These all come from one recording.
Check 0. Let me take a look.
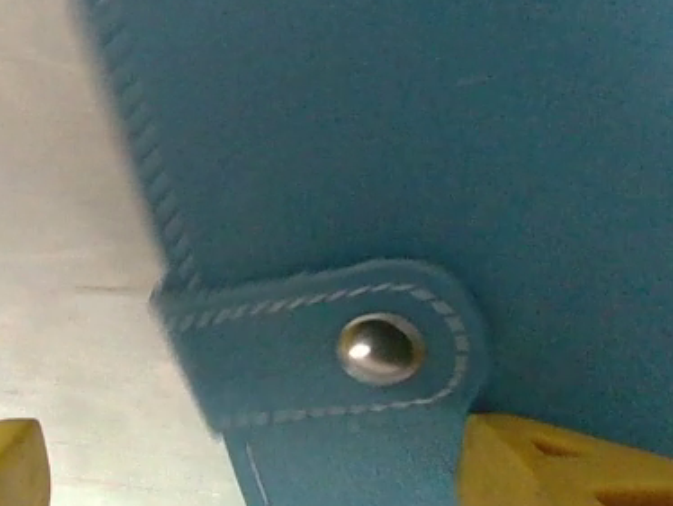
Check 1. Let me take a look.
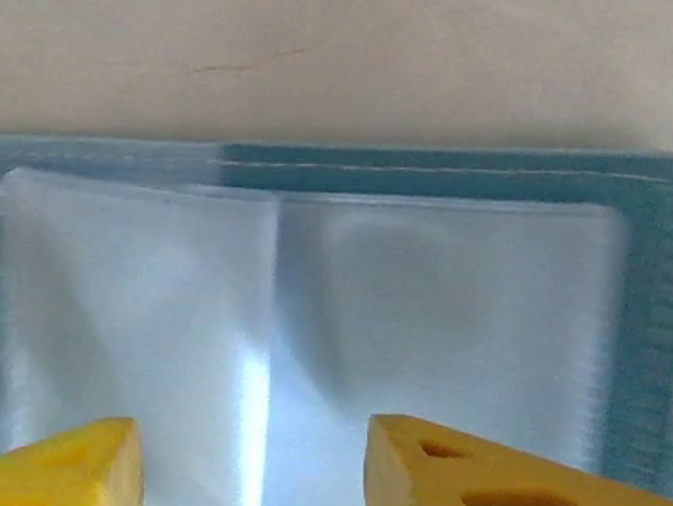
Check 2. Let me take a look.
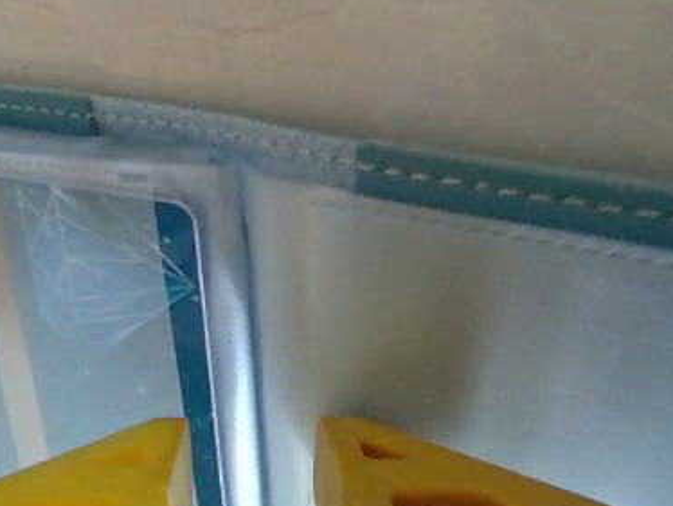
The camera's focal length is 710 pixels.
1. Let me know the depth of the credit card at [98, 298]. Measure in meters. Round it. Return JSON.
{"result_m": 0.11}
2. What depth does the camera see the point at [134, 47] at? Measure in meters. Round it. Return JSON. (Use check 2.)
{"result_m": 0.09}
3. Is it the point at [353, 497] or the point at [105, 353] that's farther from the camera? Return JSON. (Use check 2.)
{"result": "point at [105, 353]"}
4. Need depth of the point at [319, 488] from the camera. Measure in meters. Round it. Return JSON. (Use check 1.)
{"result_m": 0.11}
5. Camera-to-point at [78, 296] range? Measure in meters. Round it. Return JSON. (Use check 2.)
{"result_m": 0.12}
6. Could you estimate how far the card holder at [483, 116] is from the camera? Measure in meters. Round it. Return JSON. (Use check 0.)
{"result_m": 0.08}
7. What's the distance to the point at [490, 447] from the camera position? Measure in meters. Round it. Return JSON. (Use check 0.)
{"result_m": 0.09}
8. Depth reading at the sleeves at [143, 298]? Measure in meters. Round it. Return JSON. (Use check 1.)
{"result_m": 0.10}
